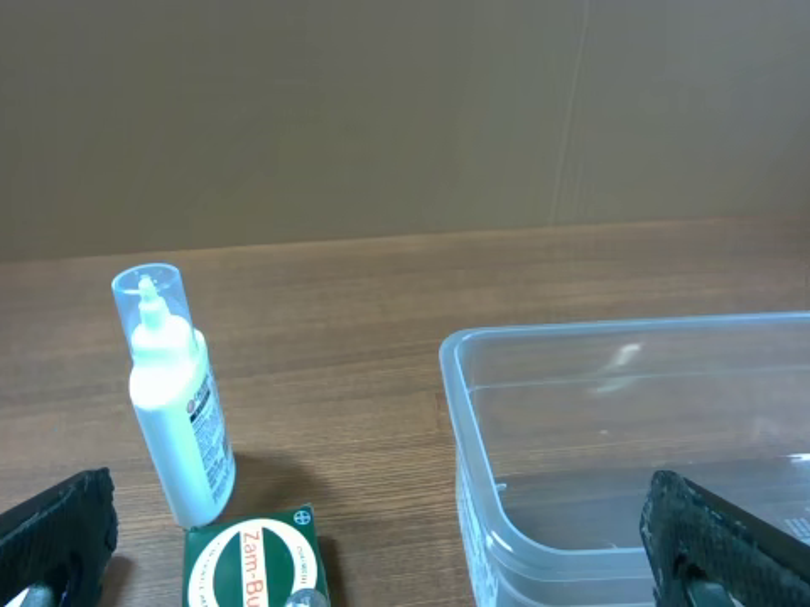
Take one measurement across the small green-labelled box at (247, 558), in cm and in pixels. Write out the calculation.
Actual span ≈ 6.0 cm
Edge pixels: (185, 564), (319, 553)
Span in the image = √((319 - 185)² + (564 - 553)²) = 134 px
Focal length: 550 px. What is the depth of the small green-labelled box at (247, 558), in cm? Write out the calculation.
Depth = focal length × actual span / span in the image = 550 × 6.0 / 134 = 24.6 cm
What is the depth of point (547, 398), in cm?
28.4
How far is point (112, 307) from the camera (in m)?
0.50
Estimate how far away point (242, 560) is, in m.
0.24
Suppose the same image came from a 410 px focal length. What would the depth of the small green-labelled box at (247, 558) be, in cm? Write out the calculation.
Depth = focal length × actual span / span in the image = 410 × 6.0 / 134 = 18.4 cm
